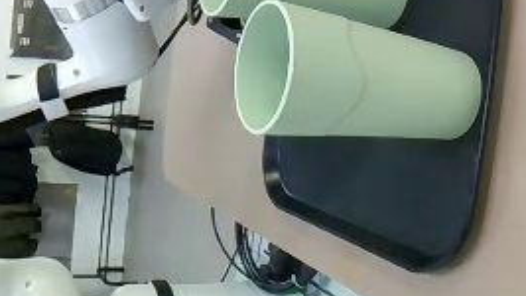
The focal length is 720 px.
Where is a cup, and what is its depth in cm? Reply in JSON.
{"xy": [316, 72], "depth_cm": 41.4}
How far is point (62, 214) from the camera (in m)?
4.44
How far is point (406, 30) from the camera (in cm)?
55.2
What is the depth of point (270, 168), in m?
0.77
